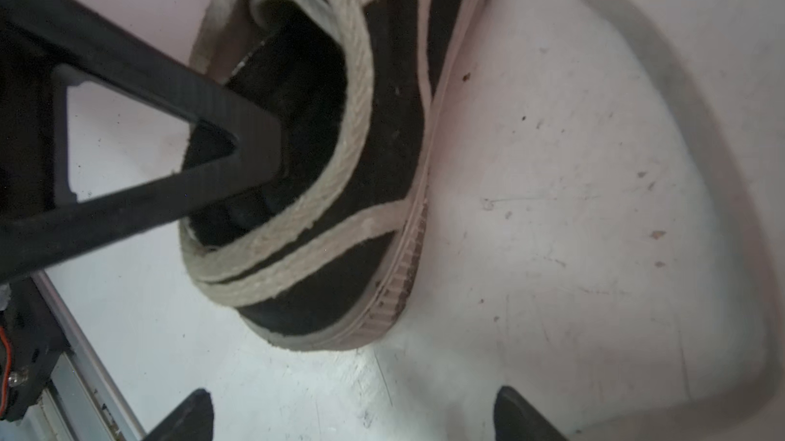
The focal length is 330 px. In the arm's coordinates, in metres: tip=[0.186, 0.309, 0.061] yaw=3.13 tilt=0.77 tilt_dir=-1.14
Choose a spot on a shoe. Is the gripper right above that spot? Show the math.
Shoe: pixel (340, 13)
Spot straight below the gripper: (406, 370)
Offset right in the picture ≈ 0.007 m, ignoring height (the point only appears left of the landing spot because of the viewpoint)
Offset up in the picture ≈ 0.098 m
Picture right, in the arm's axes = (cos(yaw), sin(yaw)) = (cos(3.13), sin(3.13)) = (-1.000, 0.012)
Picture up, in the arm's axes = (-sin(yaw), cos(yaw)) = (-0.012, -1.000)
Move = offset right × picture right + offset up × picture up = 0.007 × (-1.000, 0.012) + 0.098 × (-0.012, -1.000) = (-0.008, -0.098) m
Target = tip + move = (0.186, 0.309) + (-0.008, -0.098) = (0.178, 0.211) m
Distance to move = √((-0.008)² + (-0.098)²) = 0.098 m
Lined up (within 0.02 m)? 0.098 ≥ 0.02, so no
